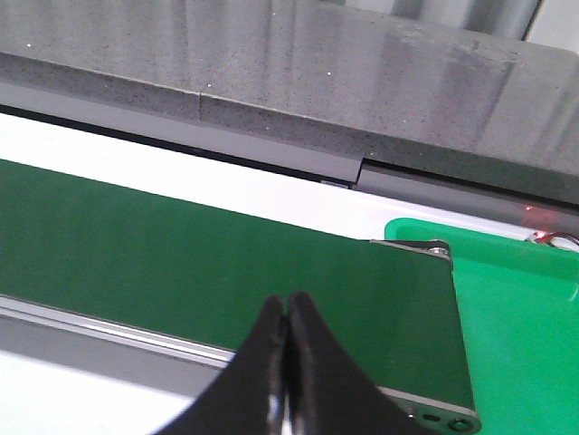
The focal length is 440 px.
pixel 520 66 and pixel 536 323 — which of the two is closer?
pixel 536 323

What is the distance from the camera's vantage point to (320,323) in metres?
0.099

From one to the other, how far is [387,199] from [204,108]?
0.883ft

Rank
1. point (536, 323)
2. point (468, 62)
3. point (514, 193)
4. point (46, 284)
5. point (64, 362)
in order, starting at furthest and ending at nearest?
1. point (468, 62)
2. point (514, 193)
3. point (536, 323)
4. point (64, 362)
5. point (46, 284)

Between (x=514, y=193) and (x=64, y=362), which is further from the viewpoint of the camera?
(x=514, y=193)

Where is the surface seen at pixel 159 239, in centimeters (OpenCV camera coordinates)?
(-10.9, 2.8, 38.3)

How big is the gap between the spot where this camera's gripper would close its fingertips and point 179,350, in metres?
0.222

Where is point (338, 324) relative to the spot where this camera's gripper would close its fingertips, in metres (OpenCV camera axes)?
(0.037, 0.058, 0.223)

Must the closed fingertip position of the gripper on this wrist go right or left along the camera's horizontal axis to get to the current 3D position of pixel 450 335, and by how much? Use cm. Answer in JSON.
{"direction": "right", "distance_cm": 12.3}

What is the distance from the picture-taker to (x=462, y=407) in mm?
299

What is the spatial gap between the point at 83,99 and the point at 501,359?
57.3 cm

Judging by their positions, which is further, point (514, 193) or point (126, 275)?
point (514, 193)

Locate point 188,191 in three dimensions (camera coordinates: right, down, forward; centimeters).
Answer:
(-12.1, -1.9, 55.2)

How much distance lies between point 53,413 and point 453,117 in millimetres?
565

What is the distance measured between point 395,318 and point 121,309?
0.679 feet

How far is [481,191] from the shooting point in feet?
1.908

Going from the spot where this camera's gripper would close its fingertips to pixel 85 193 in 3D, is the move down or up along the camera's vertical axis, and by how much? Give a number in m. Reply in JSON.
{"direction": "up", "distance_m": 0.044}

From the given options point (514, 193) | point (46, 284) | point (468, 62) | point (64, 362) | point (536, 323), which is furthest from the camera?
point (468, 62)

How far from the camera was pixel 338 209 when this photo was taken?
22.35 inches

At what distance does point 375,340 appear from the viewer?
33.2 cm

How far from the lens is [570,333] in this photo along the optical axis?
0.455 meters

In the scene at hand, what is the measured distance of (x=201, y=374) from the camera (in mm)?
338

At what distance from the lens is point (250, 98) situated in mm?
569

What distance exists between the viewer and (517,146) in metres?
0.574

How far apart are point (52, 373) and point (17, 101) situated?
0.427m

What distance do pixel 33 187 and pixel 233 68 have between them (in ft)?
1.075

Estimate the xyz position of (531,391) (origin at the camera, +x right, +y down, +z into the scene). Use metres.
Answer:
(0.215, 0.161, 0.394)
